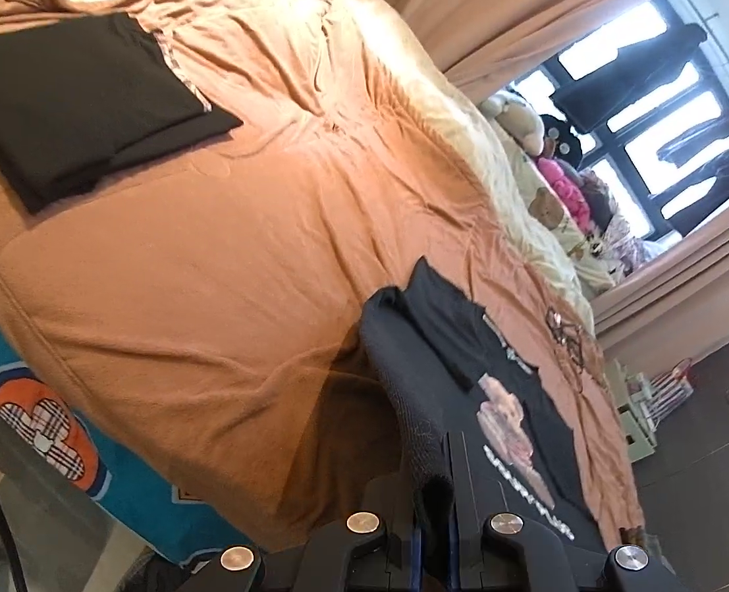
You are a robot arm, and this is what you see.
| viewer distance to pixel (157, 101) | 15 inches |
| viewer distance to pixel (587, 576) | 2 inches |
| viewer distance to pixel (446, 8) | 54 inches |
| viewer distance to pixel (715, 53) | 56 inches |
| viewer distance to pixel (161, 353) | 10 inches |
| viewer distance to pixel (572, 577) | 2 inches |
